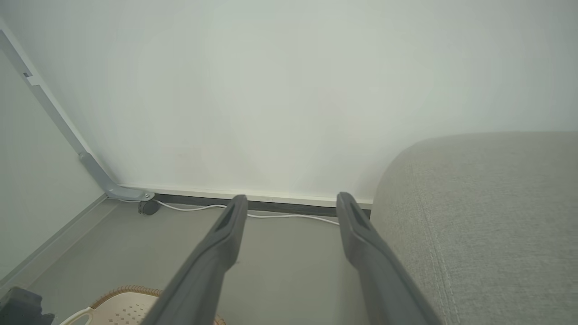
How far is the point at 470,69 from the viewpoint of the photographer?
37.7 cm

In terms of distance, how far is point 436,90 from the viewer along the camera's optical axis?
0.412 metres

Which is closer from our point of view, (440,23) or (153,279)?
(440,23)

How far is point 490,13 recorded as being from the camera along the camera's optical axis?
323mm

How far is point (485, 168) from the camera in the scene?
238mm

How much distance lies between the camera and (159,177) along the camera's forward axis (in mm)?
789

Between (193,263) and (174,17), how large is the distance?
55.7 cm

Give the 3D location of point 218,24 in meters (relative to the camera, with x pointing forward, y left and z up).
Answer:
(0.434, 0.139, 0.310)

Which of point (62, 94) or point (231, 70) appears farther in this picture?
point (62, 94)

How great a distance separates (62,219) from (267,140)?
73.9 centimetres

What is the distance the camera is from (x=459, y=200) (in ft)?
0.711

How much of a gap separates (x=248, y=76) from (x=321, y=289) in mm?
509

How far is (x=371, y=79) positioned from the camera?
1.407 feet

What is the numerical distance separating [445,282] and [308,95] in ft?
1.357

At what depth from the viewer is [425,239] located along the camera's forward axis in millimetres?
208

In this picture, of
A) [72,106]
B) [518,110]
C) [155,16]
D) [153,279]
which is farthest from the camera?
[72,106]

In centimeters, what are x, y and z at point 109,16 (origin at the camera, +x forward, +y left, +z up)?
(47.0, 39.6, 36.4)

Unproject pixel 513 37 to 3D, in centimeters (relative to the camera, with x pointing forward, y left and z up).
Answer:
(33.2, -36.2, 22.9)

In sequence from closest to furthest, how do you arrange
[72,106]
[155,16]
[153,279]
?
1. [155,16]
2. [153,279]
3. [72,106]

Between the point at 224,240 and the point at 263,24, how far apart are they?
462 mm

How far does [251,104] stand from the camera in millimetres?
525

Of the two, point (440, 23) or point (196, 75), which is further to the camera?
point (196, 75)

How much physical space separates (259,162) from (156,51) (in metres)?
0.354
